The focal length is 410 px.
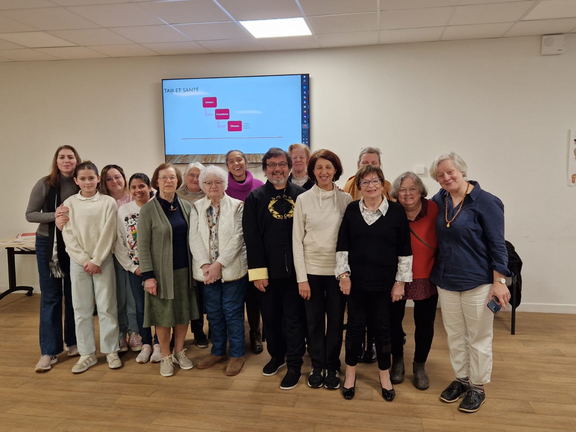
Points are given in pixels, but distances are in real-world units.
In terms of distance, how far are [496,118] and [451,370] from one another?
2.66 meters

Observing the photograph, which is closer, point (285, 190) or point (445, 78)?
point (285, 190)

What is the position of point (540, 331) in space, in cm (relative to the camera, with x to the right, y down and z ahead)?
(229, 105, 373)

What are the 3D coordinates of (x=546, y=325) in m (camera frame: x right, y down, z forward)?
(2.44, 1.03, 3.89)

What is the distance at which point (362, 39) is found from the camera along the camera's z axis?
412cm

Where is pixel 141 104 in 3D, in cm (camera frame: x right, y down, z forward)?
(-171, -130, 479)

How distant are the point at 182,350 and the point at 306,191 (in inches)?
61.0

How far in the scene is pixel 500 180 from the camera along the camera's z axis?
14.1 feet

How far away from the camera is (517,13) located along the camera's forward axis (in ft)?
11.3

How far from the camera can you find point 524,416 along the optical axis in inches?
94.3

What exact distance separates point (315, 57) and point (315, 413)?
351cm

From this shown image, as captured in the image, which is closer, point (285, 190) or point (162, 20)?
point (285, 190)

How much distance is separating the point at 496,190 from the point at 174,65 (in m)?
3.79

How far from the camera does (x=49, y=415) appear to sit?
8.17 feet

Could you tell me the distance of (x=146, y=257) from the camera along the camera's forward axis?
2.79 m

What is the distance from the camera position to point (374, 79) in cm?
438

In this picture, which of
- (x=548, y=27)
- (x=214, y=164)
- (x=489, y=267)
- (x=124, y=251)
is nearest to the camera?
(x=489, y=267)

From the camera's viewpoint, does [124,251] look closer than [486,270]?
No

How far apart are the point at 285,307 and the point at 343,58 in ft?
9.47

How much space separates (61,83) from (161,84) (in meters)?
1.24

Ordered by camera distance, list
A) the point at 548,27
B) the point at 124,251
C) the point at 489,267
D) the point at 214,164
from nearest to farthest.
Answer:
the point at 489,267
the point at 124,251
the point at 548,27
the point at 214,164

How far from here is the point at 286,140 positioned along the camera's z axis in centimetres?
456

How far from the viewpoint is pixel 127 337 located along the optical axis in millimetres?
3351
